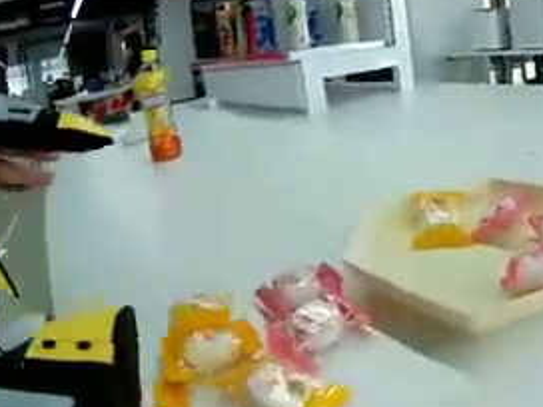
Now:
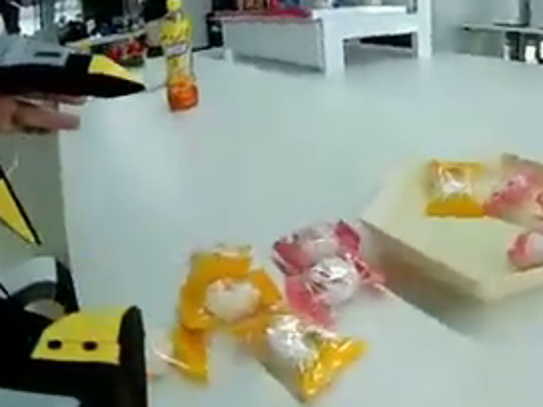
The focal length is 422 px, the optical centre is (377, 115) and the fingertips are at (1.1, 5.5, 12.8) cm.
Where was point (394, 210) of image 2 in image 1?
[377, 248]
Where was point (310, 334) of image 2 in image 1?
[294, 383]
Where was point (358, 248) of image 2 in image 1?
[341, 289]
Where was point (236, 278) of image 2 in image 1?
[216, 328]
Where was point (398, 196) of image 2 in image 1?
[381, 233]
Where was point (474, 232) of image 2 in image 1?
[463, 262]
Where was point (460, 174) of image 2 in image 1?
[444, 204]
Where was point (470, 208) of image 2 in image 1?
[457, 238]
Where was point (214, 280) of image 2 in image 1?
[194, 331]
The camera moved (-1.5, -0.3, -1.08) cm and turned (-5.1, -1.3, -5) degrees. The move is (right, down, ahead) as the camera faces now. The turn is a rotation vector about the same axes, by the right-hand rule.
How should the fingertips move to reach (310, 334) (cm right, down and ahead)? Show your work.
Match in image 1: (294, 383)
Lens distortion: too large to triangulate
Depth by eye ≈ 21.5 cm
Right of the camera ≈ -3.8 cm
Down from the camera ≈ 12.5 cm
From the fingertips = (right, down, depth) − fingertips = (-3.8, 12.5, 21.5) − (1.1, 5.5, 12.8) = (-4.9, 7.0, 8.7) cm
Would the fingertips close on that exact spot? no
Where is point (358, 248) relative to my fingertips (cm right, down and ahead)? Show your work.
Match in image 1: (341, 289)
Lens distortion: too large to triangulate
Depth by eye ≈ 30.4 cm
Right of the camera ≈ -1.4 cm
Down from the camera ≈ 10.0 cm
From the fingertips = (right, down, depth) − fingertips = (-1.4, 10.0, 30.4) − (1.1, 5.5, 12.8) = (-2.5, 4.5, 17.6) cm
Would the fingertips close on that exact spot? no
